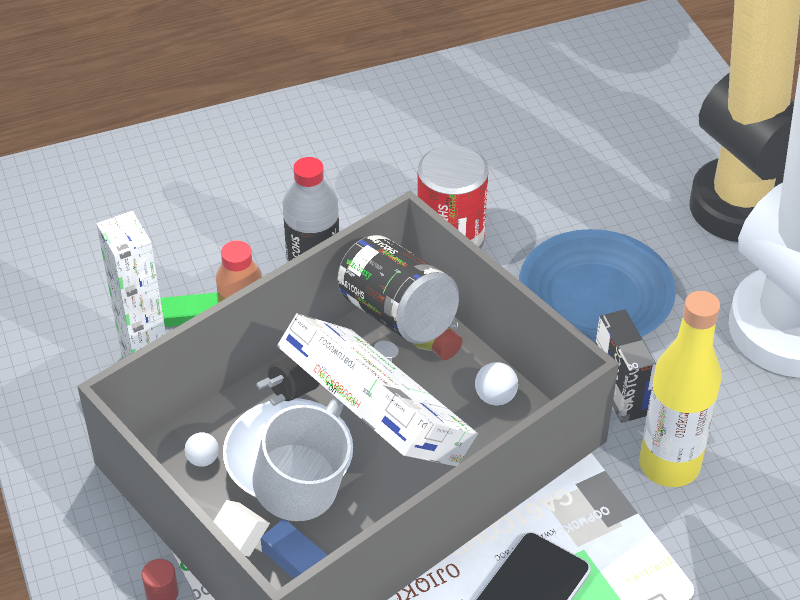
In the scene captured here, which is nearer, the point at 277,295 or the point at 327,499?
the point at 327,499

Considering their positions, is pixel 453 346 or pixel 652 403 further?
pixel 453 346

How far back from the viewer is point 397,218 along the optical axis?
1.689 m

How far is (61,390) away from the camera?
167.0cm

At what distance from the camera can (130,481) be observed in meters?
1.534

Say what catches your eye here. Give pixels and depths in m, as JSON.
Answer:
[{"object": "box", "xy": [630, 366], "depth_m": 1.584}, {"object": "bottle", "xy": [683, 397], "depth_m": 1.490}]

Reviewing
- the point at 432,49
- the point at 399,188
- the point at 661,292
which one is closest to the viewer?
the point at 661,292

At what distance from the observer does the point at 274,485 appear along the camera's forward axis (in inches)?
58.35

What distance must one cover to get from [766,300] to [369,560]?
0.518m

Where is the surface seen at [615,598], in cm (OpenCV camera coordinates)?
(19.6, 27.2, 150.5)

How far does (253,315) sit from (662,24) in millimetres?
739

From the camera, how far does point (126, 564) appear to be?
5.024ft

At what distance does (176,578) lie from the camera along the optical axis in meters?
1.521

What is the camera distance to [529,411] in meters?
1.646

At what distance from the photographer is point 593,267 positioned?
5.837 ft

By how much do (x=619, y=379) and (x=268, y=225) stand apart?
1.465 ft

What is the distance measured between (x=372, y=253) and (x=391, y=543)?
311mm

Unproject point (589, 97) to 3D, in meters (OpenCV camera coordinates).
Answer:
(0.226, -0.241, 1.971)
